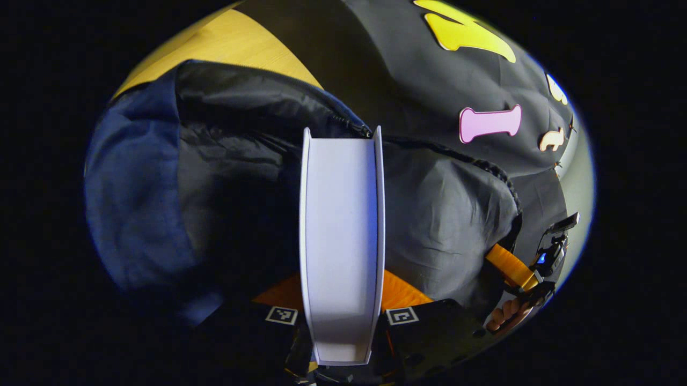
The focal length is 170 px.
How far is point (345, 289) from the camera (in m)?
0.071
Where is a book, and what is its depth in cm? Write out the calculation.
Pixel: (342, 241)
Edge pixels: (299, 246), (385, 246)
Size in the image = 385 - 299 = 86 px
Actual size ≈ 4.0 cm
Depth = focal length · actual size / size in the image = 170 · 4.0 / 86 = 7.9 cm
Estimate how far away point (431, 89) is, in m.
0.285
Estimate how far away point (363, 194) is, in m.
0.081
